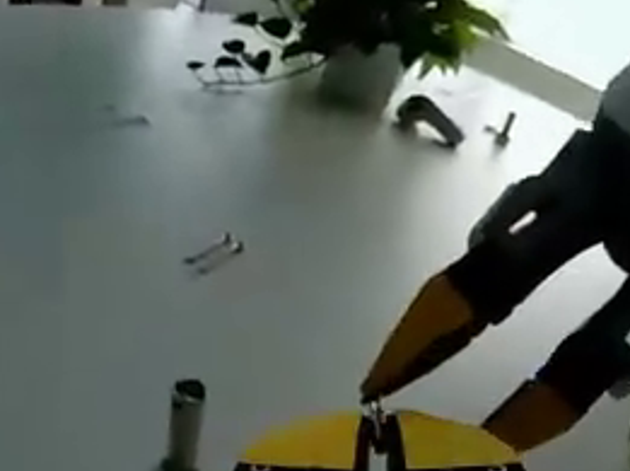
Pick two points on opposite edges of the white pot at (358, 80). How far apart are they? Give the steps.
Physical size ≈ 13.3 cm
Edge pixels: (322, 79), (399, 79)
Apparent size = 399 - 322 = 77 px
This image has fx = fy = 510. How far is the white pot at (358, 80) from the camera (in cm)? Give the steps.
Distance from the camera = focal length * physical size / apparent size = 510 * 13.3 / 77 = 88.1 cm
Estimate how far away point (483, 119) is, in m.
1.134
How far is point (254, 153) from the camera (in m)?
0.562
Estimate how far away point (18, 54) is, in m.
0.588
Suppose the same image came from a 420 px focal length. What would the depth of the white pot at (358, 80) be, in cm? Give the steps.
Distance from the camera = focal length * physical size / apparent size = 420 * 13.3 / 77 = 72.5 cm
